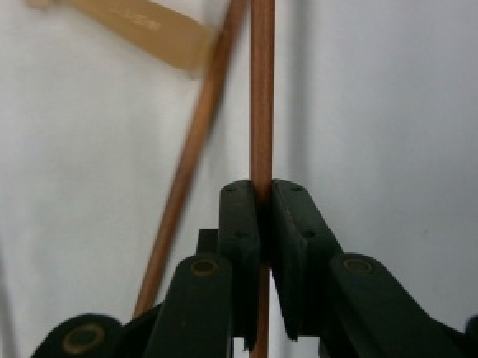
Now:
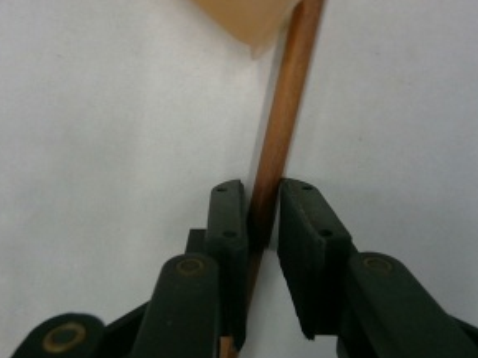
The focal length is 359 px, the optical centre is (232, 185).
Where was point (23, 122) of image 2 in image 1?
[30, 162]
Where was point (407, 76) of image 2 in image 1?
[295, 65]
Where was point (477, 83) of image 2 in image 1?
[350, 57]
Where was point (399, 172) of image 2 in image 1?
[305, 139]
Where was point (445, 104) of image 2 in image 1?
[329, 79]
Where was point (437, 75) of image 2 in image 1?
[317, 58]
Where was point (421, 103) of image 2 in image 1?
[309, 82]
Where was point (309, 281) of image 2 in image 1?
on the gripper
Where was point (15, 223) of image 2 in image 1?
[38, 235]
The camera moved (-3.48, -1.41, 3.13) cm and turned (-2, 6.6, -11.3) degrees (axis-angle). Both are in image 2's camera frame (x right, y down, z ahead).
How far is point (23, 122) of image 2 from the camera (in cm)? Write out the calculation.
Match in image 1: (30, 162)
Lens distortion: small
Corrected for the turn = (30, 162) rotated by (2, -6.6, 11.3) degrees = (-19, 101)
Shift in x = -19 - 23 = -42 px
Pixels from centre = -19 - 232 = -251 px
Depth = (focal length × move right - pixels from centre × move ahead) / shift = (359 × (-3.48) - (-251) × 3.13) / (-42) = (-1249.32 - (-785.63)) / (-42) = -463.69 / (-42) = 11.0 cm
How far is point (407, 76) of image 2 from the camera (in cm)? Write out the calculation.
Match in image 1: (295, 65)
Lens distortion: small
Corrected for the turn = (295, 65) rotated by (2, -6.6, 11.3) degrees = (277, 64)
Shift in x = 277 - 407 = -130 px
Pixels from centre = 277 - 232 = 45 px
Depth = (focal length × move right - pixels from centre × move ahead) / shift = (359 × (-3.48) - 45 × 3.13) / (-130) = (-1249.32 - 140.85) / (-130) = -1390.17 / (-130) = 10.7 cm
